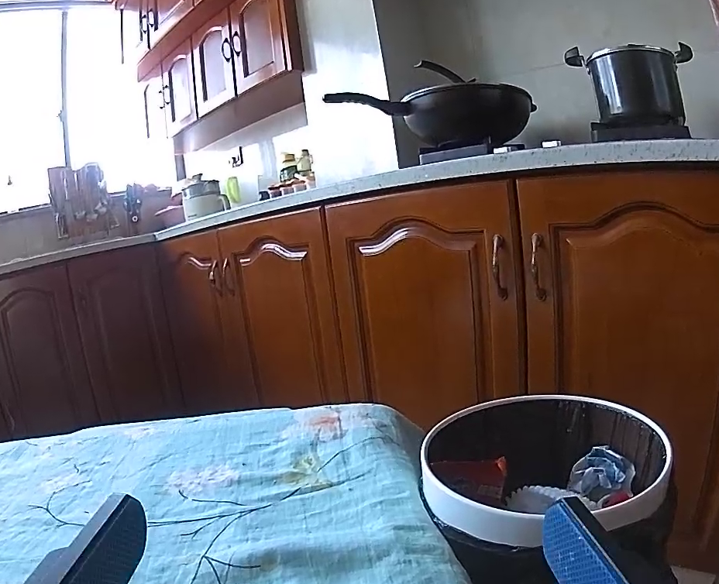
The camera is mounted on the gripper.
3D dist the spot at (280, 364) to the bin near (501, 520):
108 cm.
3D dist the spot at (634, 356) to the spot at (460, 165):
44 cm.
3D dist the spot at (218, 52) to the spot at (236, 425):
166 cm.
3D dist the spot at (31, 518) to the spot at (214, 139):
215 cm.
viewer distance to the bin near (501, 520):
26 cm.
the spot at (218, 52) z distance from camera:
167 cm.
